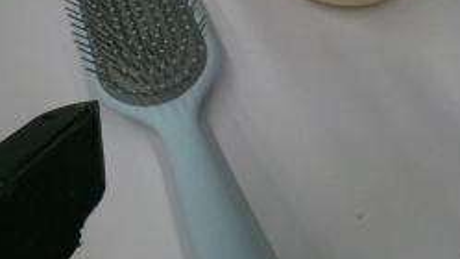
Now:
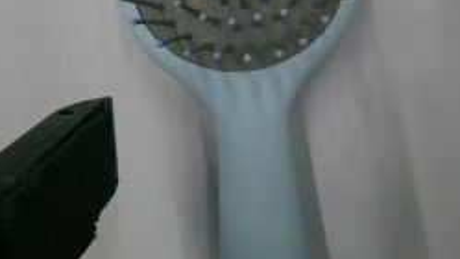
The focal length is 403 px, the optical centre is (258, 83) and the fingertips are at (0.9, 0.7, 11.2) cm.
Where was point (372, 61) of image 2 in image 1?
[236, 106]
